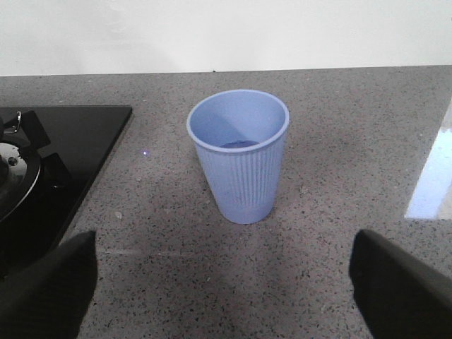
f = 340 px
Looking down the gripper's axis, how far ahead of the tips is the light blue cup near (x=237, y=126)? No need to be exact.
9 inches
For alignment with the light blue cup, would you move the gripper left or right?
Right
